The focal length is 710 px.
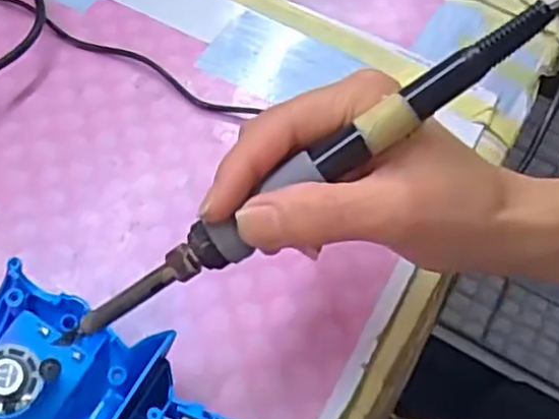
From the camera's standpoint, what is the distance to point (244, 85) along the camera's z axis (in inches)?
15.99

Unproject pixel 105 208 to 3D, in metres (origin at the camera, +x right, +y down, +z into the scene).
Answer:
(-0.090, 0.000, 0.359)

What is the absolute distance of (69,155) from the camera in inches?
14.78

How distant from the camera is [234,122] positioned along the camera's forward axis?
393mm

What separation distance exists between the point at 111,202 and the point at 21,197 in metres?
0.048

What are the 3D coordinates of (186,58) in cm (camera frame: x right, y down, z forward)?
(-5.6, -9.1, 41.4)

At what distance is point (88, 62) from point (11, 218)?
108 millimetres

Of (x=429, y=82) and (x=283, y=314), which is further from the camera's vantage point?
(x=283, y=314)

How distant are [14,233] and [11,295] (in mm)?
60

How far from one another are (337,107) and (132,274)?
0.143 m

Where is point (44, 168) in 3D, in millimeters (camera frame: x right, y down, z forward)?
(-126, -22, 371)

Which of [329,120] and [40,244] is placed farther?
[40,244]

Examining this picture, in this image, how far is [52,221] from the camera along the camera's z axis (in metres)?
0.354

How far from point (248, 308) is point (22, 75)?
19.4cm

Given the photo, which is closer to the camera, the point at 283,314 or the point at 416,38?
the point at 283,314

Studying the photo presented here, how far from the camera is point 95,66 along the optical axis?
0.404 m

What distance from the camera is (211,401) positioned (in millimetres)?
318

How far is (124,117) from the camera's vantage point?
388 millimetres

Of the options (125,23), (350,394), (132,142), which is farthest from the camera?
(125,23)

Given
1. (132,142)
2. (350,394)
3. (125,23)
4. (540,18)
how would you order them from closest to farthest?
(540,18) < (350,394) < (132,142) < (125,23)

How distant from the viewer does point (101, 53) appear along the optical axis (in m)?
0.409

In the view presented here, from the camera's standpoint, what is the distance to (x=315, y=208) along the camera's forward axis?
0.238 metres
